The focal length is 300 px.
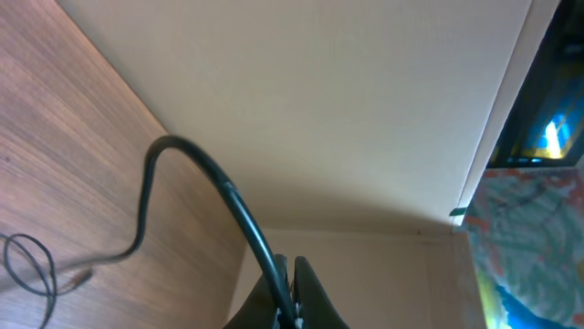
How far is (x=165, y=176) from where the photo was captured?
758mm

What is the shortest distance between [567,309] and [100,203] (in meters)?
2.823

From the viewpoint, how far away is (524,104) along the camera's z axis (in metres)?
2.411

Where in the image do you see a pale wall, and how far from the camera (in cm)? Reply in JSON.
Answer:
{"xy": [347, 91], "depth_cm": 59.6}

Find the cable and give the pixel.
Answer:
(229, 196)

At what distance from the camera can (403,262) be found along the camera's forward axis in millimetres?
984

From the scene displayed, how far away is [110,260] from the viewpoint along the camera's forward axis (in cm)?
60.4

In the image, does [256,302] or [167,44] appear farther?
[167,44]

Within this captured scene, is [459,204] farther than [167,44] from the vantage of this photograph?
Yes

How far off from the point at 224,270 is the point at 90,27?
2.530 ft

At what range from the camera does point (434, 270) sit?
94.1 centimetres

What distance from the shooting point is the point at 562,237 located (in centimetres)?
229.0

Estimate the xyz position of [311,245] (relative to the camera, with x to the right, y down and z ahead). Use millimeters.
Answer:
(71, 299, 1107)

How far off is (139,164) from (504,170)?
313.7cm

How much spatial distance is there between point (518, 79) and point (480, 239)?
238.3 centimetres

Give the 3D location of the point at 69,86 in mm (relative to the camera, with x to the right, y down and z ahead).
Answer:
(-408, -144, 535)

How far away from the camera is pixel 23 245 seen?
462 millimetres

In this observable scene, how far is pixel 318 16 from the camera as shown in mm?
480

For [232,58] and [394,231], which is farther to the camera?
[394,231]
